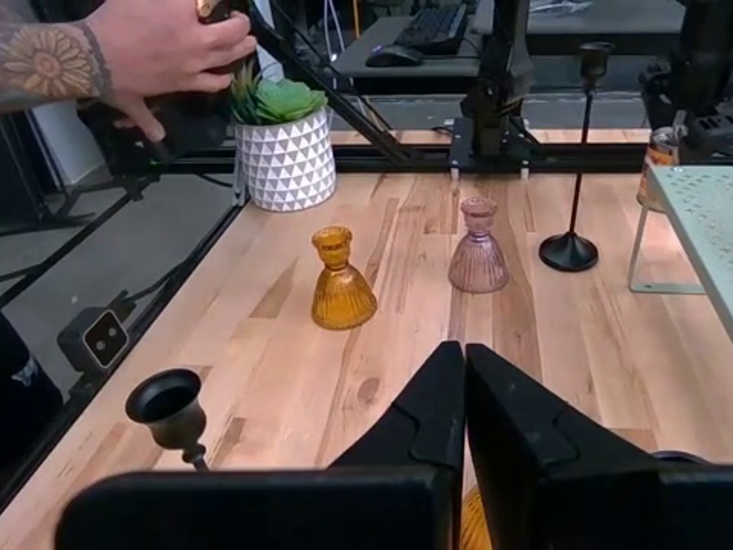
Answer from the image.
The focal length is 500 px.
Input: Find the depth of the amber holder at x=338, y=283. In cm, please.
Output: 51.6 cm
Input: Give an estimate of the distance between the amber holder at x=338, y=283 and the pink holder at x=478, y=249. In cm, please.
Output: 15.7 cm
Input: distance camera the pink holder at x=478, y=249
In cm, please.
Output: 53.8 cm
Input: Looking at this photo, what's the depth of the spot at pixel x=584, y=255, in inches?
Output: 21.9 in
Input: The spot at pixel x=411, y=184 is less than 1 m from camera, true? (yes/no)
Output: Yes
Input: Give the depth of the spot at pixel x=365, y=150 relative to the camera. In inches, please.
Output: 34.0 in
